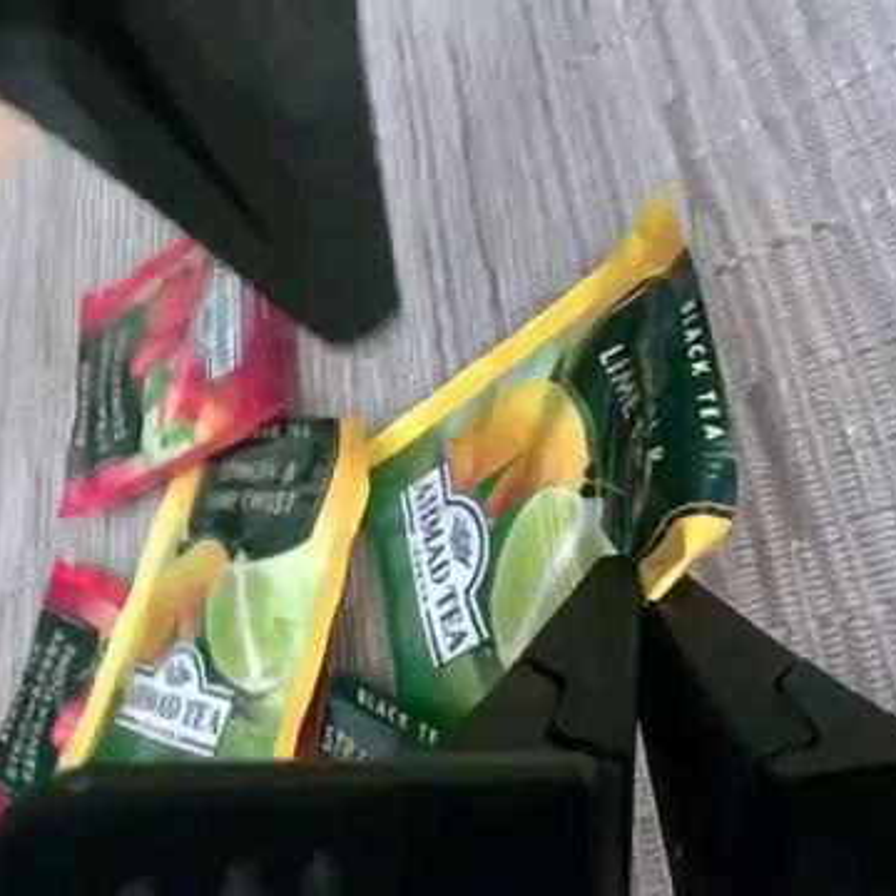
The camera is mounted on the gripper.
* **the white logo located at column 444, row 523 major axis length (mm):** 32
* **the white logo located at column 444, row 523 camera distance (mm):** 140
